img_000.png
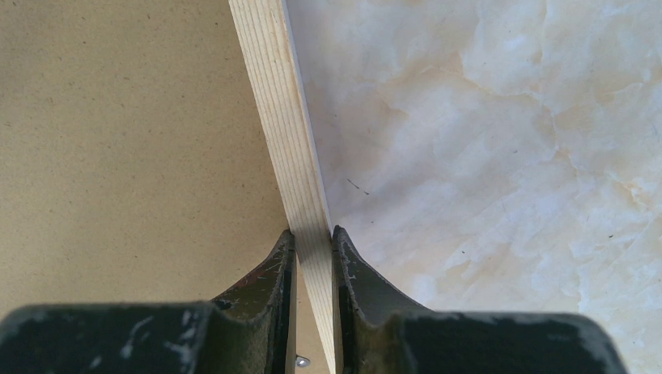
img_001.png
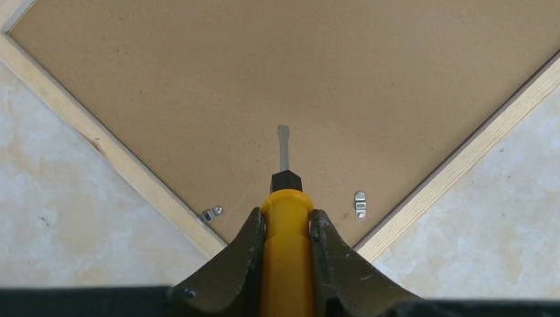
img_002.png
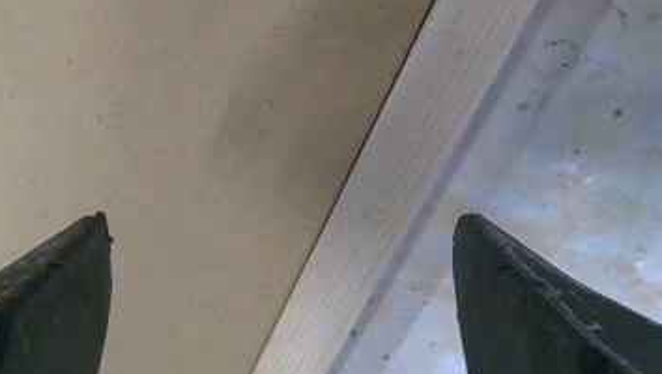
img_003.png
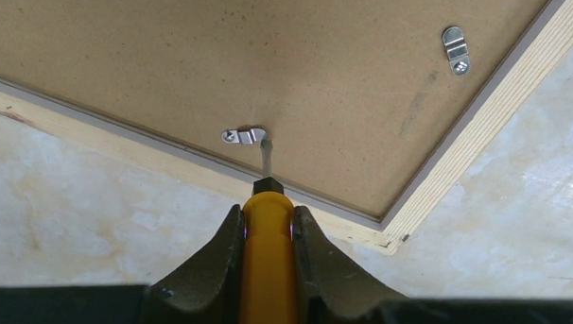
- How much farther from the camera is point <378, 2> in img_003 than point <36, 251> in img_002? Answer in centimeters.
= 4.6
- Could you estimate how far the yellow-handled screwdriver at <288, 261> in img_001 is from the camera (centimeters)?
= 10.8
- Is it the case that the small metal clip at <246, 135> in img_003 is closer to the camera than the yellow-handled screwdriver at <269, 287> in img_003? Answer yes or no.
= no
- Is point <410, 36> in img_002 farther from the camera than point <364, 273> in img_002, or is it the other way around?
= point <364, 273> in img_002
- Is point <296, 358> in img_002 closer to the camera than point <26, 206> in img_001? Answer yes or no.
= yes
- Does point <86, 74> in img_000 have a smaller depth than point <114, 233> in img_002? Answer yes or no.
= yes
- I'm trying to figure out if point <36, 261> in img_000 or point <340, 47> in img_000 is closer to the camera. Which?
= point <340, 47> in img_000
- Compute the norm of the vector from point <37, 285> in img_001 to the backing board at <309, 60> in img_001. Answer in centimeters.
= 29.2
